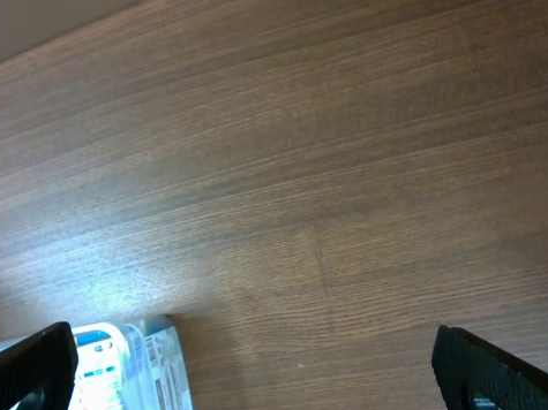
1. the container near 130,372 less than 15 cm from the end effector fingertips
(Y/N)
N
